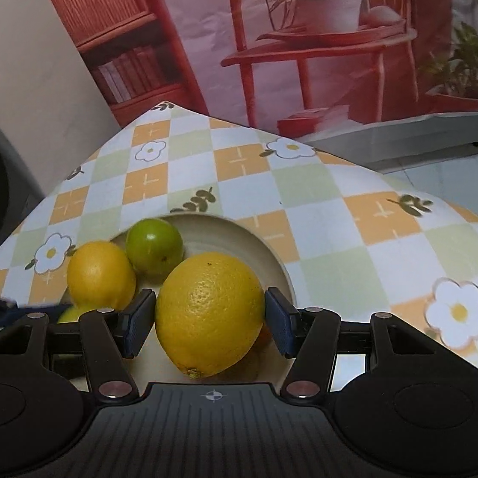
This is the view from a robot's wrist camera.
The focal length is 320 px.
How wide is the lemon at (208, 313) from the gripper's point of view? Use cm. ~5.2 cm
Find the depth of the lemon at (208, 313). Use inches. ~4.9 in
